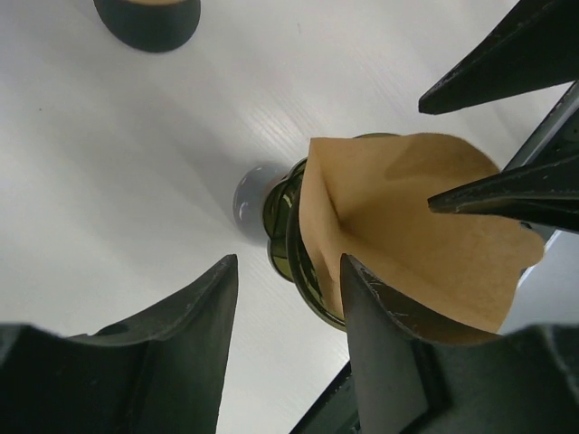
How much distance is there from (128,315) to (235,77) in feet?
0.833

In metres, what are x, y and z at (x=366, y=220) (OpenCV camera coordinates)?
(0.037, 0.001, 0.173)

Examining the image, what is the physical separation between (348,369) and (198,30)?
40.4 cm

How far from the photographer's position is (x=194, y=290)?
0.103m

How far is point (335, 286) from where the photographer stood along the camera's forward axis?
0.500 ft

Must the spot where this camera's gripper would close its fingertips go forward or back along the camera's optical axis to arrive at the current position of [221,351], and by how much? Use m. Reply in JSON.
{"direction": "back", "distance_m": 0.035}

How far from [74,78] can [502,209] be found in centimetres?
34.1

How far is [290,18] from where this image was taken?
1.187 ft

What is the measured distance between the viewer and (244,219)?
362 mm

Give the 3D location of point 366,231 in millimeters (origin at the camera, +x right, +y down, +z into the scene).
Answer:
(37, 7, 175)

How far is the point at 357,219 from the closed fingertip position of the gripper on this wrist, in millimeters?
45

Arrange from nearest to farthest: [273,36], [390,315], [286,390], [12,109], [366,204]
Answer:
1. [390,315]
2. [366,204]
3. [12,109]
4. [273,36]
5. [286,390]

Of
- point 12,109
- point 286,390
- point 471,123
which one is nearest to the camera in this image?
point 12,109

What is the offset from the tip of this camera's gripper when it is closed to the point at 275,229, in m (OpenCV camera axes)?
(-0.009, -0.011, 0.075)

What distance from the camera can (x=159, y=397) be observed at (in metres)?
0.063

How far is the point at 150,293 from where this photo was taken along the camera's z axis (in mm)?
339

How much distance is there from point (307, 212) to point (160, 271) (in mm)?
244

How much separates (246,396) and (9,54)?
390mm

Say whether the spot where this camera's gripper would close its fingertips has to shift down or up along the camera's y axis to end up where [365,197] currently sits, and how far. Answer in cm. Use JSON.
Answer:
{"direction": "up", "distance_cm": 2.7}

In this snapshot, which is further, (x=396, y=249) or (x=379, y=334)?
(x=396, y=249)

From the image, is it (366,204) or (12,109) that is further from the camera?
(12,109)

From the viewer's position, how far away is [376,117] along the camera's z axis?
1.323ft

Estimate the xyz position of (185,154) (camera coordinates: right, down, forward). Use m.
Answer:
(-0.103, -0.061, 0.339)

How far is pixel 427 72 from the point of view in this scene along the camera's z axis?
1.381 feet

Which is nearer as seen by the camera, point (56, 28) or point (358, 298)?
point (358, 298)

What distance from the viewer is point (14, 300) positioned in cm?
30.4

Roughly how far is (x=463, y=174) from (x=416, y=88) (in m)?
0.303
